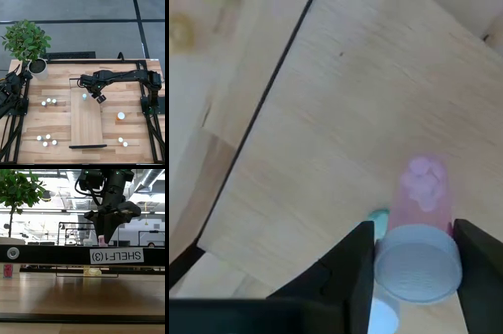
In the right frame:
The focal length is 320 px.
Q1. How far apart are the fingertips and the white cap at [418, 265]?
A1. 2 centimetres

